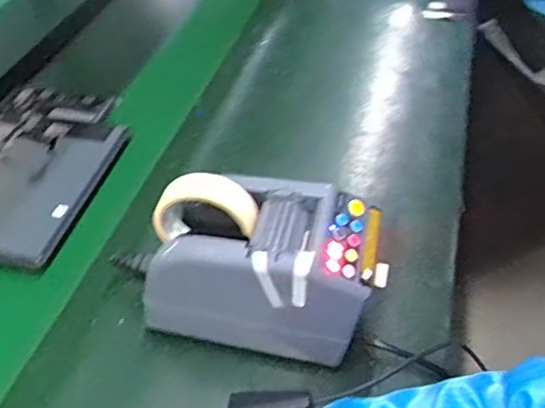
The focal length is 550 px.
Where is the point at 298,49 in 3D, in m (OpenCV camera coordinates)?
(0.046, -0.273, 0.974)

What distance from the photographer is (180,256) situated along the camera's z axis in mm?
477

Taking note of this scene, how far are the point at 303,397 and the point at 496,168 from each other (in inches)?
39.56

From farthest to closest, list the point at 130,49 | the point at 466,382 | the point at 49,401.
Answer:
the point at 130,49 > the point at 49,401 > the point at 466,382

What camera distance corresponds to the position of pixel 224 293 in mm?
481

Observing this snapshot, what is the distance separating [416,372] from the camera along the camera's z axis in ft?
1.746

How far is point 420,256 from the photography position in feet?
2.037

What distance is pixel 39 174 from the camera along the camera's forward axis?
2.496 feet

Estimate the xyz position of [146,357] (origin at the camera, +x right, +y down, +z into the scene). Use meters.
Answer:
(-0.124, 0.151, 0.544)

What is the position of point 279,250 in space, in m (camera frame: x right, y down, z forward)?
(0.006, 0.039, 0.465)

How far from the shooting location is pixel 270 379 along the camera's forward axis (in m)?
0.532

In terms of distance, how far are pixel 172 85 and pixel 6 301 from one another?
0.814 m

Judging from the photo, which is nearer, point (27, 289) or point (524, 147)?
point (27, 289)

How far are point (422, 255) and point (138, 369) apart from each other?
0.327m

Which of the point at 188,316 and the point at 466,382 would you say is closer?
the point at 466,382

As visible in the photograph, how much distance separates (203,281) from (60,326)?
0.190 meters

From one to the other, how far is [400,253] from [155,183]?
1.082ft

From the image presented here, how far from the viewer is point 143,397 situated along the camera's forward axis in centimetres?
52.2

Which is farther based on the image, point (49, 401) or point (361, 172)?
point (361, 172)

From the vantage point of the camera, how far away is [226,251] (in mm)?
462

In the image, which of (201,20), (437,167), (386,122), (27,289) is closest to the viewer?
(27,289)

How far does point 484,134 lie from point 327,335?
868 mm

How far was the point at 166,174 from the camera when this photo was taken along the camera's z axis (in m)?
0.745
